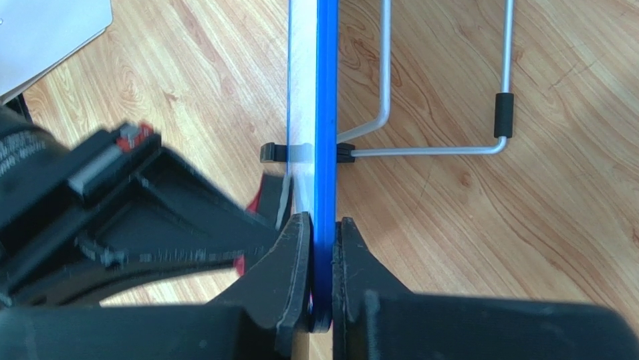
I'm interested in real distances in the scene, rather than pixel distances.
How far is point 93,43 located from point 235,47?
0.226 m

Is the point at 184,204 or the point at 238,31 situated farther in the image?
the point at 238,31

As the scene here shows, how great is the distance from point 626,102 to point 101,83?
1.623 feet

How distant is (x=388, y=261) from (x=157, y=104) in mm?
287

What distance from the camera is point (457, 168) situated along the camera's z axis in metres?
0.282

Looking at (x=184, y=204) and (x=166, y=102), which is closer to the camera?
(x=184, y=204)

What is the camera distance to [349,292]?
0.271 ft

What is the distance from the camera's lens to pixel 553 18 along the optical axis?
260mm

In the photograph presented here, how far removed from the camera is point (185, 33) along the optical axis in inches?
16.79

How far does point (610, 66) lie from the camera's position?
243mm

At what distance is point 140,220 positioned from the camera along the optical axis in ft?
0.696

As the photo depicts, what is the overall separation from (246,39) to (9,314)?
0.377 metres

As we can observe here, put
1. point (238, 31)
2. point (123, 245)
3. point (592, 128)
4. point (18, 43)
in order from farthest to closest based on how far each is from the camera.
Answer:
point (18, 43) > point (238, 31) > point (592, 128) > point (123, 245)

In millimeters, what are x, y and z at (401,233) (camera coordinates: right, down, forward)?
(56, 37, 297)

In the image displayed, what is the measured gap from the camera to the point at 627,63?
23.9 cm

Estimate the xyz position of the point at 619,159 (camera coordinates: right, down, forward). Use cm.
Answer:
(16.8, -1.1, 23.8)

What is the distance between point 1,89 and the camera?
0.594 m

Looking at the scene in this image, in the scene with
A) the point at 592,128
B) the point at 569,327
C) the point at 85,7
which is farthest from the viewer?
the point at 85,7

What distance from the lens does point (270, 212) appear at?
235 mm

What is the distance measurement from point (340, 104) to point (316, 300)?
235 millimetres

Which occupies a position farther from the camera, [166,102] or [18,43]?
[18,43]

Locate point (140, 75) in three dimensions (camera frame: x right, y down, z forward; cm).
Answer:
(-19.1, -11.1, 45.6)

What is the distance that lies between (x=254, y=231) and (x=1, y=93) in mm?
563
